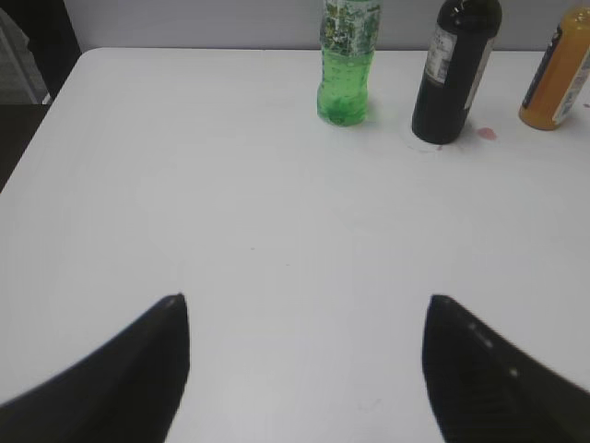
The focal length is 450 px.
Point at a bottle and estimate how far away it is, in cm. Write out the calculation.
Position in the image: (467, 23)
Endpoints: (426, 59), (482, 77)
Size in the image = sqrt((482 - 426)^2 + (77 - 59)^2) = 59 px
Actual size: about 6.0 cm
Distance = focal length * actual size / size in the image = 450 * 6.0 / 59 = 45.8 cm
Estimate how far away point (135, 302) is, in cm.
38.3
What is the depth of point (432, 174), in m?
0.495
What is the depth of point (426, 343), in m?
0.117
